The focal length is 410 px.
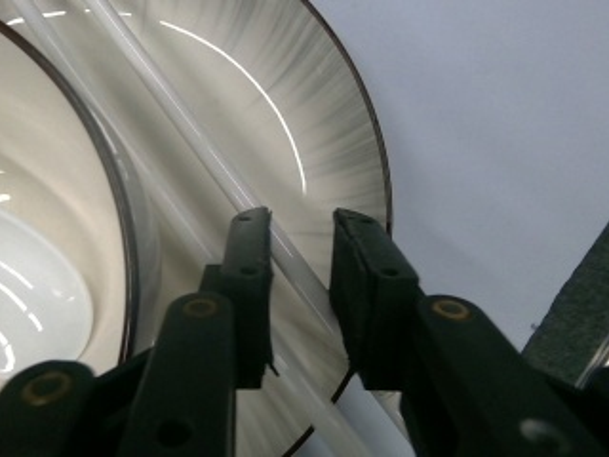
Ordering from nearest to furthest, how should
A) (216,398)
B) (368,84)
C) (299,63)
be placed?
(216,398), (299,63), (368,84)

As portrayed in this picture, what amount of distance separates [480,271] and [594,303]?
92.7cm

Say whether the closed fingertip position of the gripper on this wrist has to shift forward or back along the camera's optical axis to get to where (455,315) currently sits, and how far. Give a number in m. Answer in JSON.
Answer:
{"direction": "back", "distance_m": 0.041}

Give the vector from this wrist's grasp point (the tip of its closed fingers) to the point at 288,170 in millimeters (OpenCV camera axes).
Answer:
(-3, -27, 21)

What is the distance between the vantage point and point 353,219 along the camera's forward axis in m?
0.099

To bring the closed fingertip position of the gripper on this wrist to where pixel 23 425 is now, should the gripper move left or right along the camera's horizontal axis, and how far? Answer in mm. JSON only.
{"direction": "left", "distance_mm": 33}

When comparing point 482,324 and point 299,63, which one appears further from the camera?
point 299,63

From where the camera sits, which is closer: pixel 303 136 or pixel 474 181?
pixel 303 136

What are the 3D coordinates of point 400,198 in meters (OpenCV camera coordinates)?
(0.034, -0.011, 0.153)

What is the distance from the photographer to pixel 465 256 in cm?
15.6

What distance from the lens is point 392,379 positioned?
8.1 centimetres

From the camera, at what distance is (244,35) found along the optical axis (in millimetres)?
126

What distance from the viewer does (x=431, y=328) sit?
0.068 m

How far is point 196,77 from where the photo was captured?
133 mm

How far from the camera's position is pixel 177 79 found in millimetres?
134

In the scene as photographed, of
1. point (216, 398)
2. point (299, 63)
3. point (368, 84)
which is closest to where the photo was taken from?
point (216, 398)

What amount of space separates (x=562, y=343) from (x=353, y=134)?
96.8 cm

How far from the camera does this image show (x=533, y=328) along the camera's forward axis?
0.521 feet

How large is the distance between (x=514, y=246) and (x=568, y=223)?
0.071 feet

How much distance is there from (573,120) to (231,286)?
0.492 feet

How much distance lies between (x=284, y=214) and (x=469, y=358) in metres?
0.081

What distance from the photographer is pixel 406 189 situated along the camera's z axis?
15.4 cm

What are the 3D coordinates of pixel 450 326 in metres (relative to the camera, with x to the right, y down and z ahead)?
(0.023, 0.016, 0.068)

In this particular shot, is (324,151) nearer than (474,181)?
Yes

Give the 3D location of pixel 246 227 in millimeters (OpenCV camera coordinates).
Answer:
(-14, 0, 95)

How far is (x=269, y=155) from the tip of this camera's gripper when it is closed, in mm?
38

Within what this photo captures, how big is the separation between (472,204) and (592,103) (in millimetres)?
59
